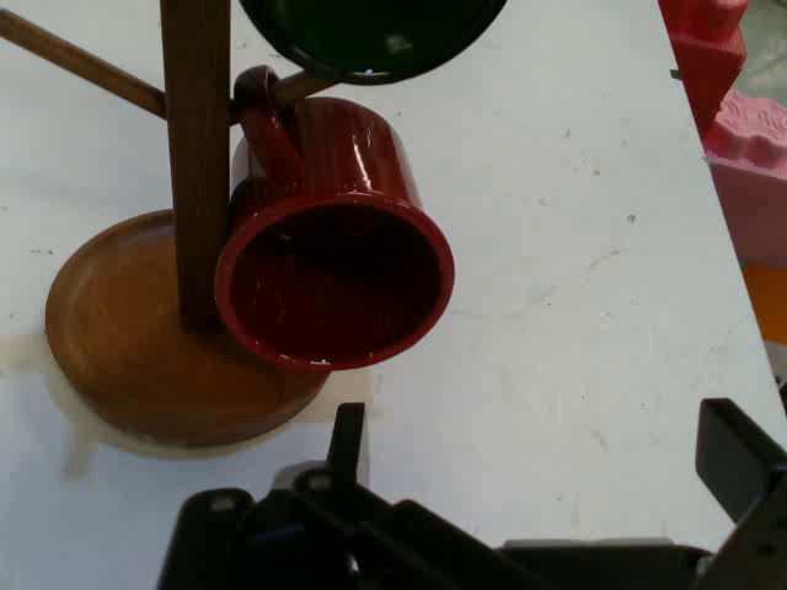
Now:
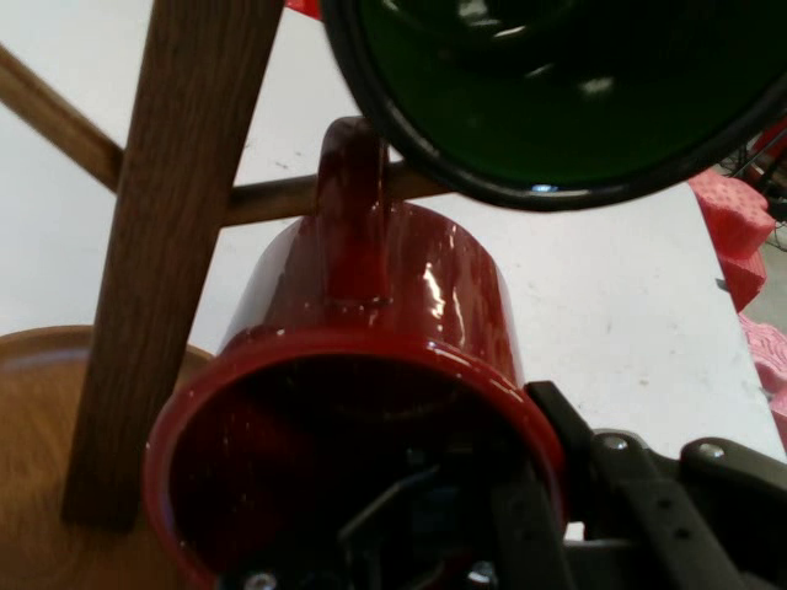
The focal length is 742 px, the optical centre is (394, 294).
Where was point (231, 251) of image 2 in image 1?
hidden
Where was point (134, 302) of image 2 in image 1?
[192, 184]
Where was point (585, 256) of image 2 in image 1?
[548, 75]
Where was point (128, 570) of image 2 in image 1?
[231, 353]
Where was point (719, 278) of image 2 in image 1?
[674, 69]
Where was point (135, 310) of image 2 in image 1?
[194, 188]
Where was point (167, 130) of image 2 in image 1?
[185, 79]
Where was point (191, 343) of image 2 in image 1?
hidden
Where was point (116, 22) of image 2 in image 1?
out of view
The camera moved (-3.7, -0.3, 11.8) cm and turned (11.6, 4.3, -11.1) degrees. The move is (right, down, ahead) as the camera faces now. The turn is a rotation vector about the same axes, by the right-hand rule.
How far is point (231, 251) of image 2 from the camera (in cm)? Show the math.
In image 1: hidden, so can't triangulate
Depth by eye ≈ 40.0 cm
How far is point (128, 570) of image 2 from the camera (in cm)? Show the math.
In image 1: (231, 353)
Lens distortion: small
Corrected for the turn = (231, 353) rotated by (-11.6, -4.3, 11.1) degrees = (141, 470)
Parallax in y = 470 - 570 = -100 px
Pixels from centre = 470 - 294 = 176 px
Depth = (focal length · move down - pixels from centre · move ahead) / parallax = (742 · (-0.3) - 176 · 11.8) / (-100) = (-222.6 - 2076.8) / (-100) = -2299.4 / (-100) = 23.0 cm
